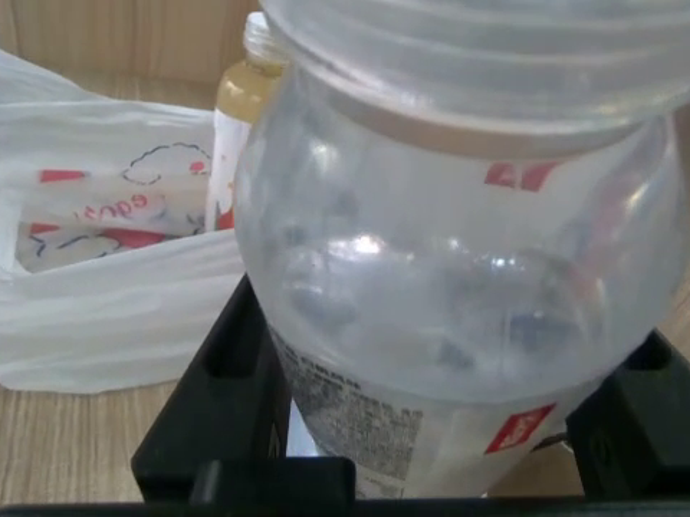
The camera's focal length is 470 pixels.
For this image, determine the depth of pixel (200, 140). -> 354 mm.
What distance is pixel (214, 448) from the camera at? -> 73 mm.
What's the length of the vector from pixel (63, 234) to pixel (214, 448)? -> 348 mm.
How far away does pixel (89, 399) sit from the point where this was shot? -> 275 mm.
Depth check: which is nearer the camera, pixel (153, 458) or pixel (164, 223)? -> Pixel (153, 458).
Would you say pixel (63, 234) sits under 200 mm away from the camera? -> Nope.
